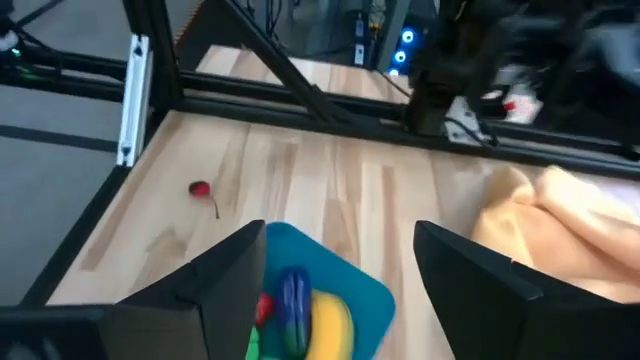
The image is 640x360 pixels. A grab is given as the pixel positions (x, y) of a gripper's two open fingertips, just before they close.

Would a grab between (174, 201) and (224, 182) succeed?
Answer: Yes

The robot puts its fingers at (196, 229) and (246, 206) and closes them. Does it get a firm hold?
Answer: No

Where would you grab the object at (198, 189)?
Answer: [[199, 204], [201, 179]]

